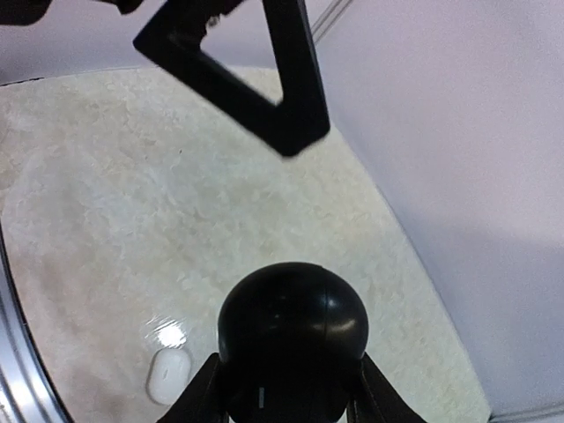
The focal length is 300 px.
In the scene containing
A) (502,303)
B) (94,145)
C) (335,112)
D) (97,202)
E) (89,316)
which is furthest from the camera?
(335,112)

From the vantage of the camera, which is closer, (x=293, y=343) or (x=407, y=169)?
(x=293, y=343)

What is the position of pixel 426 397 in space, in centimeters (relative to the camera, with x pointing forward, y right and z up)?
(47.4, 28.5, -37.2)

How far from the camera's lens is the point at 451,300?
0.635 metres

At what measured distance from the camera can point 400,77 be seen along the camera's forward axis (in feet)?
1.960

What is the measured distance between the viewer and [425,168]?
2.027 feet

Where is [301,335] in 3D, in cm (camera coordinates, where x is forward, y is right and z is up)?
(7.4, 0.5, -3.2)

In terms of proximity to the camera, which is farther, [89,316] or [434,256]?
[434,256]

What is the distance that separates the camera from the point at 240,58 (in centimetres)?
65.8

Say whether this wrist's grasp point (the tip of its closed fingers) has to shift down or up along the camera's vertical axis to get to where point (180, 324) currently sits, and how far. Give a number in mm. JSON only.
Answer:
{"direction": "down", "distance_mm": 82}

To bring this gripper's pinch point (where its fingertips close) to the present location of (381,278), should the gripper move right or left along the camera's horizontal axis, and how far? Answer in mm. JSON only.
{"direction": "right", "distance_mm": 188}

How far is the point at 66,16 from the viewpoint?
1.039ft

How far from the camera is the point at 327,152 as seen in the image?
0.648 metres

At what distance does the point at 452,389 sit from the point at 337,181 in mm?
549

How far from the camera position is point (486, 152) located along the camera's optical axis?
0.511 metres

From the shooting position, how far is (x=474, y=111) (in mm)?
505

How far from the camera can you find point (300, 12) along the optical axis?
0.231 feet

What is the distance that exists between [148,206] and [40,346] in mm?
223

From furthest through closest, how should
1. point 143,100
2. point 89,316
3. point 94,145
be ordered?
point 143,100
point 94,145
point 89,316

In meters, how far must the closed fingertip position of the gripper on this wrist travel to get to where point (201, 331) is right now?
0.276

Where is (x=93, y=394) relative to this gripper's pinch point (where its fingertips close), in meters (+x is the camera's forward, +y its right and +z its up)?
(0.137, -0.200, -0.140)

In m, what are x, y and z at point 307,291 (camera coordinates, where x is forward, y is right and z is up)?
(0.078, 0.007, -0.021)

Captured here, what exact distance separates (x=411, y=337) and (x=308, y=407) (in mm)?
544

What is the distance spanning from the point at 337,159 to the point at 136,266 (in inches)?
18.85

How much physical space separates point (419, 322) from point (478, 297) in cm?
17.6

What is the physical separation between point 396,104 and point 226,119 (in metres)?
0.381
